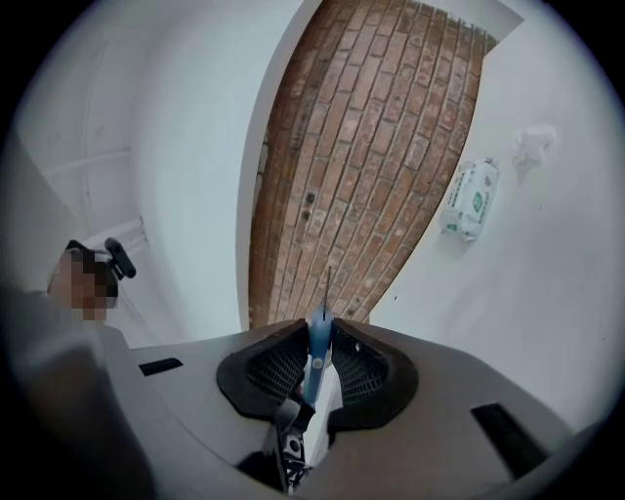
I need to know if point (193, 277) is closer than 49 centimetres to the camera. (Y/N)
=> N
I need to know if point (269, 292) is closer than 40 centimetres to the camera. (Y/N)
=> N
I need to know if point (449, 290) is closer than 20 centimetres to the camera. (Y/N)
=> N
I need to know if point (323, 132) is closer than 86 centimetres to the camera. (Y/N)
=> Y
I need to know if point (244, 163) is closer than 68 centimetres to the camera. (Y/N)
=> Y
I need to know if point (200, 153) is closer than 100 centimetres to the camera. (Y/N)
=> Y
